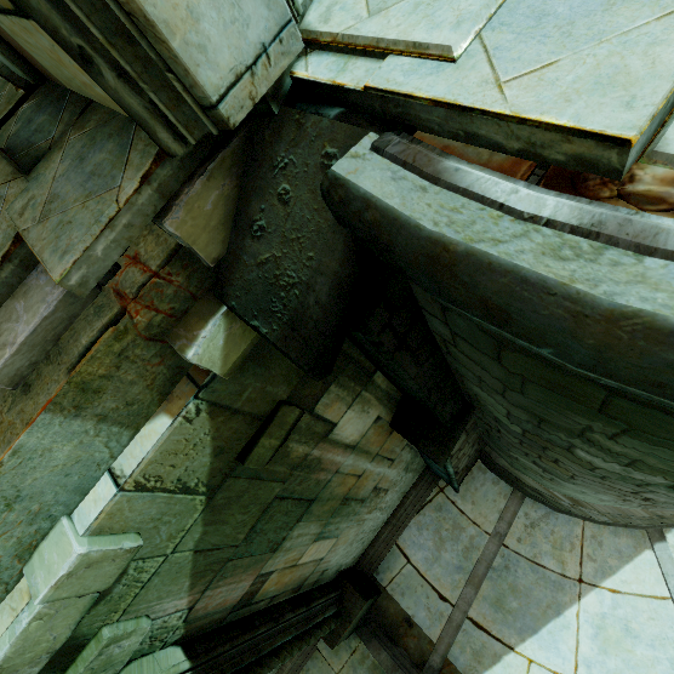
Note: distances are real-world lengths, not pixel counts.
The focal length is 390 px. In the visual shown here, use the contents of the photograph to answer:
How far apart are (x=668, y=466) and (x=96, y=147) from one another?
351cm

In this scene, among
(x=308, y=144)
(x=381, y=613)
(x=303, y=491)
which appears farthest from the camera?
(x=381, y=613)

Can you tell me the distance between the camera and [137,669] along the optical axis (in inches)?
138

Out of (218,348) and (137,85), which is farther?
(218,348)

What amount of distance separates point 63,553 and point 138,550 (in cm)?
47

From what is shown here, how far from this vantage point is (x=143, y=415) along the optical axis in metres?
2.39

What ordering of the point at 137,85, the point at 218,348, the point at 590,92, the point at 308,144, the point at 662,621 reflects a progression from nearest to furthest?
the point at 590,92
the point at 137,85
the point at 308,144
the point at 218,348
the point at 662,621

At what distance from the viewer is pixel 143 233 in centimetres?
215

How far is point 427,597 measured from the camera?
24.9 feet

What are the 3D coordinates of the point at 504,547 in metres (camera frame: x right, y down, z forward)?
(3.16, 3.94, 7.39)

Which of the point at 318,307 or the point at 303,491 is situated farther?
the point at 303,491

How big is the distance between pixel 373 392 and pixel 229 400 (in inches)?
79.9

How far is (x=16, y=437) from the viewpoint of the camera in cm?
193

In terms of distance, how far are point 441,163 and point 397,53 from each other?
20.3 inches

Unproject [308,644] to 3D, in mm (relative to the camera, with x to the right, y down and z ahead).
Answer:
(-429, 4608, 5959)

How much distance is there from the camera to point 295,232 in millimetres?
1721

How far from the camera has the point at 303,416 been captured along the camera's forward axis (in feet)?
11.4

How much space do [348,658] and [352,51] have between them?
957 cm

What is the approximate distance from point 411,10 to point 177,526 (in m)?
3.38

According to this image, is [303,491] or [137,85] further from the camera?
[303,491]

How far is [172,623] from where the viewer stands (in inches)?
146

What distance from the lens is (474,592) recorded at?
730cm

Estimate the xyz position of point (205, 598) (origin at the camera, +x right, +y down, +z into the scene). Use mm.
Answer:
(-1304, 2582, 3920)
